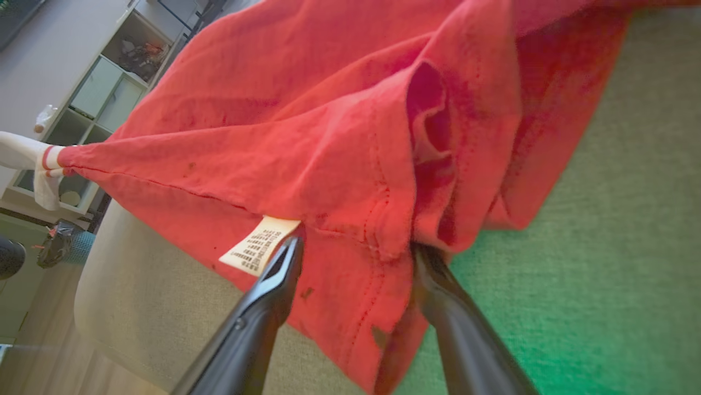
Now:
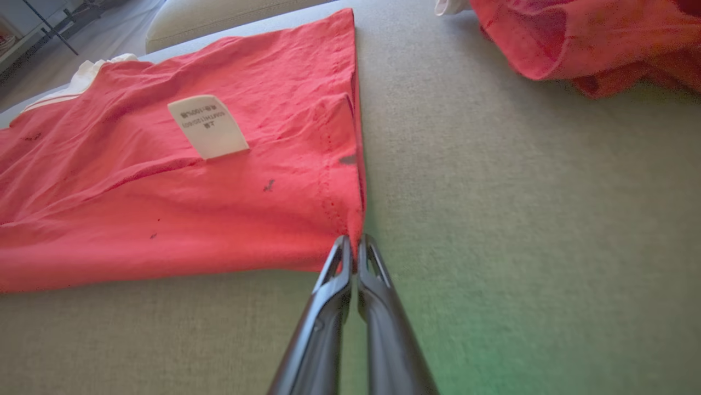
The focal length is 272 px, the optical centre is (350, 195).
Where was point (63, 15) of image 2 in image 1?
[196, 17]
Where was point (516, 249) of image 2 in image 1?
out of view
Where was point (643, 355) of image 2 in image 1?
out of view
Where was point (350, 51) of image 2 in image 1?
out of view
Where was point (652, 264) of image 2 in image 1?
out of view
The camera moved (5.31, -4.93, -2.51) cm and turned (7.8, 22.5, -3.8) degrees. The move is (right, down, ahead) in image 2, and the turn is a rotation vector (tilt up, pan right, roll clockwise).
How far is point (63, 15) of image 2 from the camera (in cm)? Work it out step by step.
In image 1: (196, 17)
Lens distortion: too large to triangulate
Estimated depth ≈ 191.7 cm
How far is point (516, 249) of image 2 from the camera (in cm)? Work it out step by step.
In image 1: out of view, so can't triangulate
Estimated depth ≈ 12.0 cm
